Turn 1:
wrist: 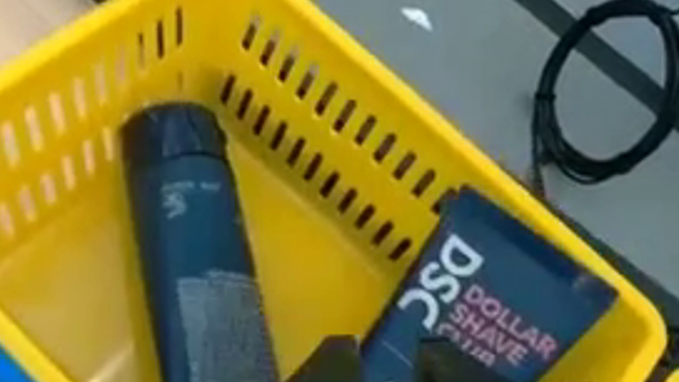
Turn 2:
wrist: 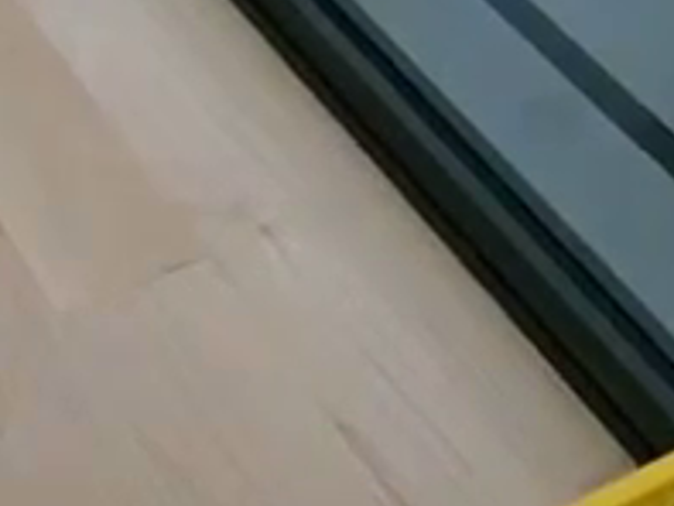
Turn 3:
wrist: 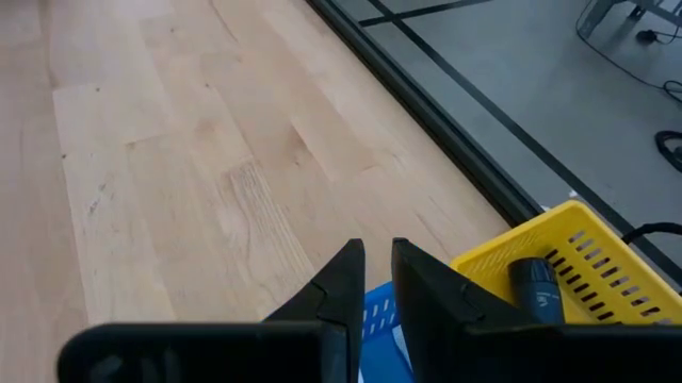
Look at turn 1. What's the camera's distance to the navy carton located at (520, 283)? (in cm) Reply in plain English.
Approximately 19.3 cm.
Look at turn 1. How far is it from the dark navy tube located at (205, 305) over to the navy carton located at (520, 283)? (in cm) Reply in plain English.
My estimate is 7.5 cm.
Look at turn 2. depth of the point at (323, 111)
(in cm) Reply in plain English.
I'd estimate 34.9 cm.
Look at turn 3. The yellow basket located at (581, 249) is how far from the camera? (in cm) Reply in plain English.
The yellow basket located at (581, 249) sits about 22.8 cm away.
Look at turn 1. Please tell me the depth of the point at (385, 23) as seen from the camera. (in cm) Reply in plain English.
It's about 142.6 cm away.
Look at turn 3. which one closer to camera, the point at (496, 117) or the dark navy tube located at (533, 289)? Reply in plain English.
Pretty sure it's the dark navy tube located at (533, 289).
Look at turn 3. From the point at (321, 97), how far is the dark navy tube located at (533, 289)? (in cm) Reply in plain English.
About 25.0 cm apart.
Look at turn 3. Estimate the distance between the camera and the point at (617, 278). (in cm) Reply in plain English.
The depth is 21.2 cm.
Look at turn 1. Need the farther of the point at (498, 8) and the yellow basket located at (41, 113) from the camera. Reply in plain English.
The point at (498, 8) is deeper.
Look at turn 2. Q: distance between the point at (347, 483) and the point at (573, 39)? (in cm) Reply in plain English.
Roughly 167.2 cm in a straight line.
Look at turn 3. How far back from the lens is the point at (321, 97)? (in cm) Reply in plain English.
That's 34.7 cm.
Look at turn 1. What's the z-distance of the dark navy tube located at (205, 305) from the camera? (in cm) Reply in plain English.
Roughly 19.2 cm from the viewpoint.
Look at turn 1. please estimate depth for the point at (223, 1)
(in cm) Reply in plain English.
Depth: 21.7 cm.
